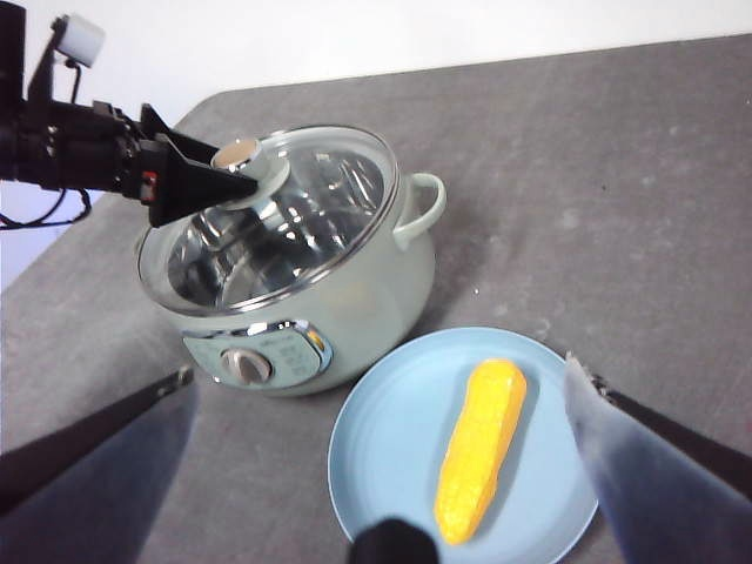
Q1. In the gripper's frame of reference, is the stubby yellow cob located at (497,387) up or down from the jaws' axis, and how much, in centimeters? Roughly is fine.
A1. down: 14 cm

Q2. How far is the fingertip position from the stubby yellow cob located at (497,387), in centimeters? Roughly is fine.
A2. approx 26 cm

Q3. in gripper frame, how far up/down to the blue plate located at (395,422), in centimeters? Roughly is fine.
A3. down: 19 cm

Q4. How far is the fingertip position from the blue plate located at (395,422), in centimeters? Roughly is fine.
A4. approx 31 cm

